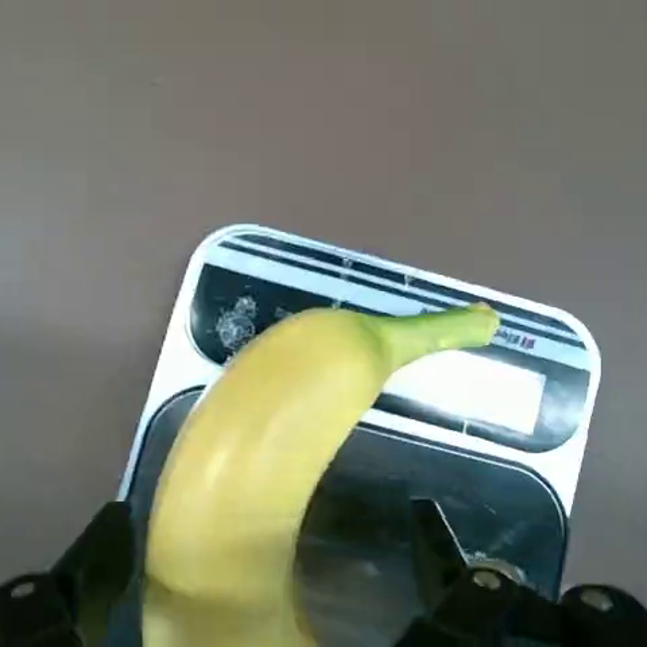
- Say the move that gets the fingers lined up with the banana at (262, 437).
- Left by 0.1 cm, up by 3.1 cm.
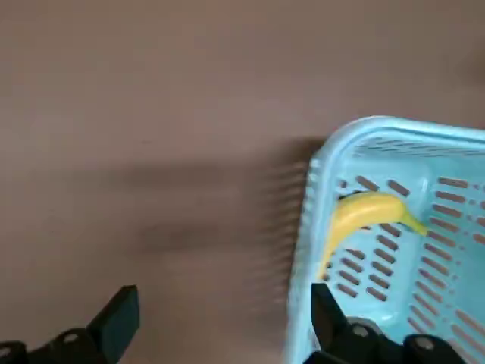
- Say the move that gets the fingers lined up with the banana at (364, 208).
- Right by 15.3 cm, up by 0.1 cm.
